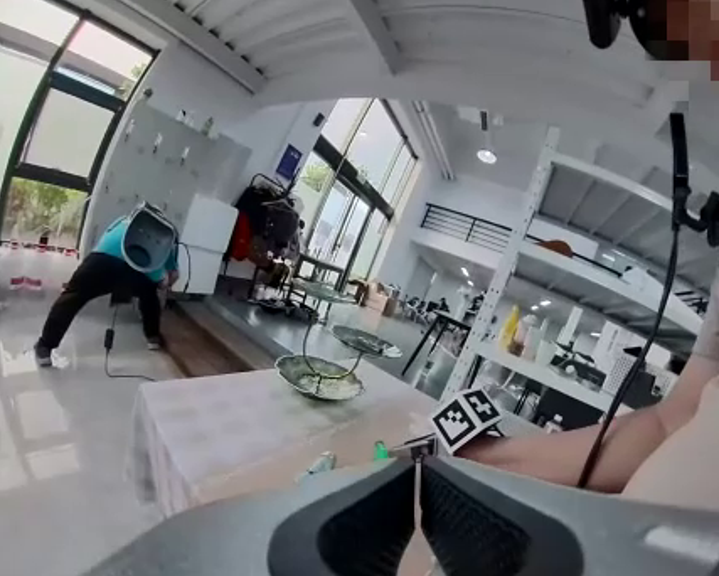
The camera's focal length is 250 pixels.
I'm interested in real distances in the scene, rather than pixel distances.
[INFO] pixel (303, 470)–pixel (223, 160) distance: 309.3 centimeters
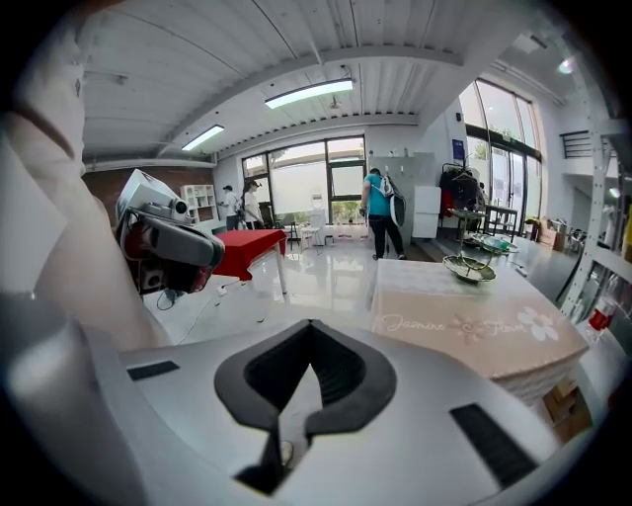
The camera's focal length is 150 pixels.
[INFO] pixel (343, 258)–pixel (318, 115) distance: 304.5 centimeters
